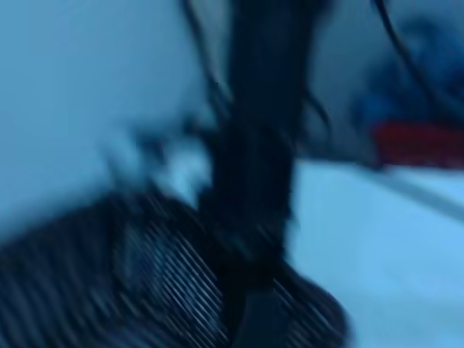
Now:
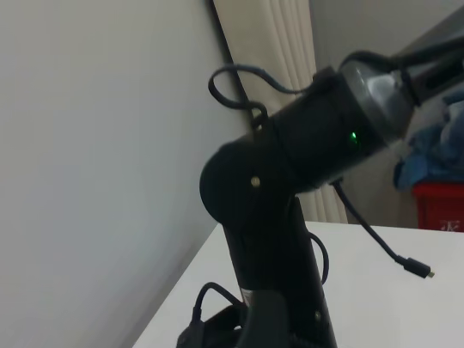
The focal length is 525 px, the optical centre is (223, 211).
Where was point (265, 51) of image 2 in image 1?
out of view
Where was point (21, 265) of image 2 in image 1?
out of view
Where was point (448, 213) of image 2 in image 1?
[404, 150]
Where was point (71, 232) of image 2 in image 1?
[7, 172]
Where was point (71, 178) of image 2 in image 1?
[3, 111]
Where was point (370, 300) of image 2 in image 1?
[330, 238]
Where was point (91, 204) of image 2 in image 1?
[28, 141]
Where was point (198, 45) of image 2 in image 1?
out of view
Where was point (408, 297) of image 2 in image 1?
[368, 234]
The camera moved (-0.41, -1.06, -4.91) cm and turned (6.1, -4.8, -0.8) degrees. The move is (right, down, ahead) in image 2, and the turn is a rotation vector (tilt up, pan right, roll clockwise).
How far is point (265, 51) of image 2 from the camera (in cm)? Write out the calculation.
Same point in image 1: out of view, so can't triangulate
Depth ≈ 125.2 cm
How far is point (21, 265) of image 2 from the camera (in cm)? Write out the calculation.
Same point in image 1: out of view, so can't triangulate
Depth ≈ 70.9 cm
